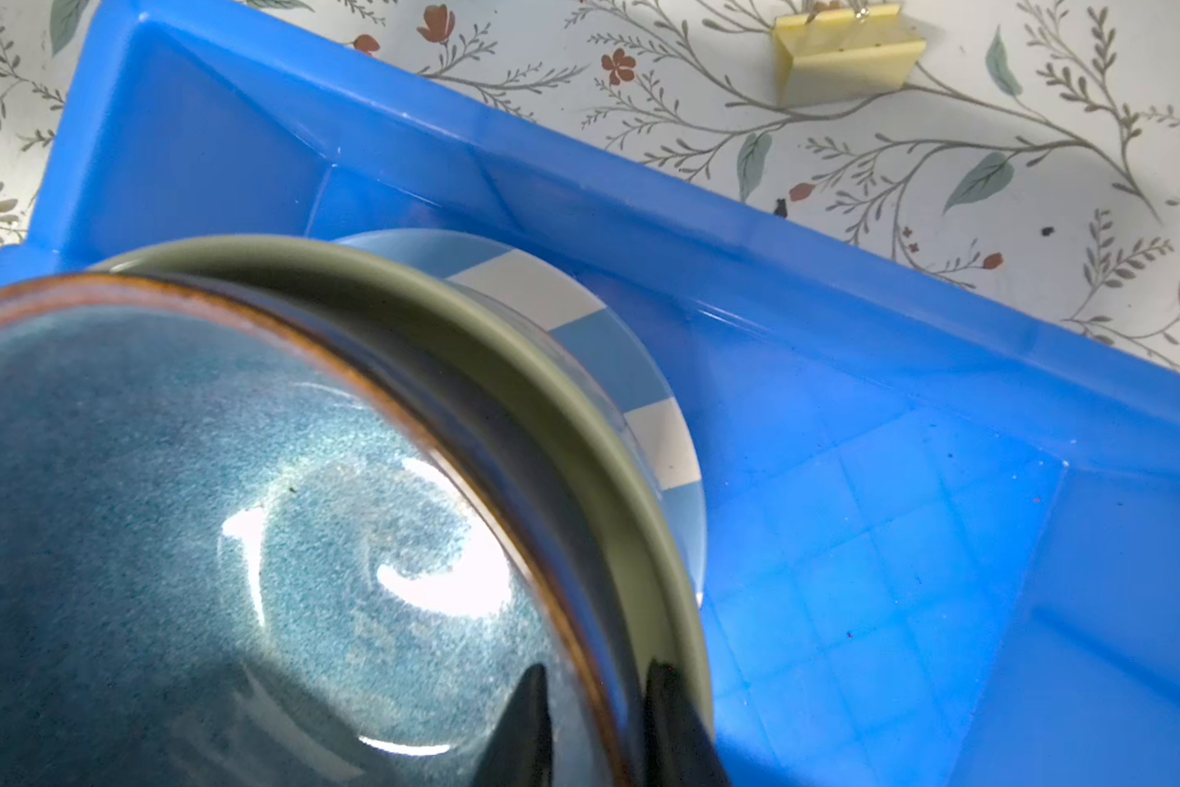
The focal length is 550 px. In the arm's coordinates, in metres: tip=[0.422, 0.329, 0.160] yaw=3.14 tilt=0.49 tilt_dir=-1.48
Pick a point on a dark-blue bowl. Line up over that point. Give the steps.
Dark-blue bowl: at (183, 539)
Where the gripper would land: (595, 696)
Gap right in the image ≈ -0.095 m
Gap up in the image ≈ 0.018 m
Image right, in the arm's axes = (cos(yaw), sin(yaw)) = (cos(3.14), sin(3.14)) = (-1.000, 0.002)
Image up, in the arm's axes = (-sin(yaw), cos(yaw)) = (-0.002, -1.000)
Move = gap right * image right + gap up * image up = -0.095 * (-1.000, 0.002) + 0.018 * (-0.002, -1.000) = (0.095, -0.018) m
Goal = tip + move = (0.422, 0.329) + (0.095, -0.018) = (0.517, 0.311) m
Length of the move = sqrt(0.095^2 + (-0.018)^2) = 0.097 m
Lined up before moving (within 0.02 m)? 0.097 >= 0.02, so no
